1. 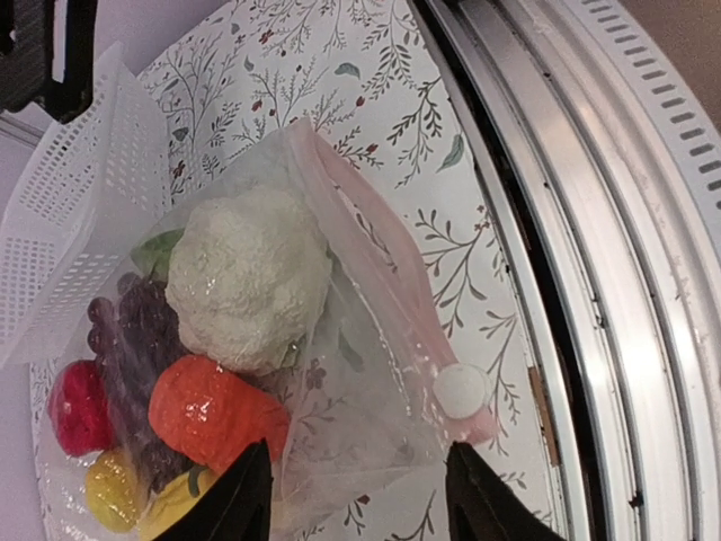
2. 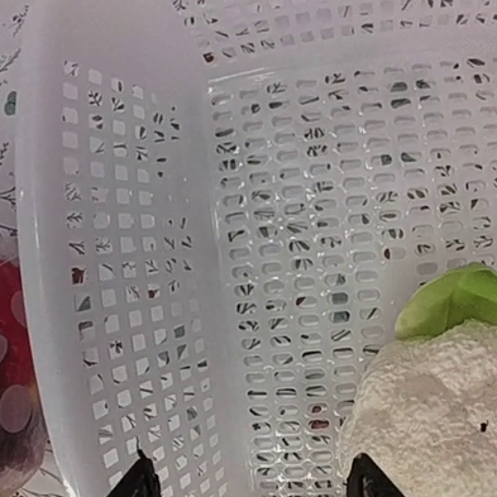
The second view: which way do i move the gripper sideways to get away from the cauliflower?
left
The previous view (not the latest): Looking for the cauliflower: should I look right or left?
left
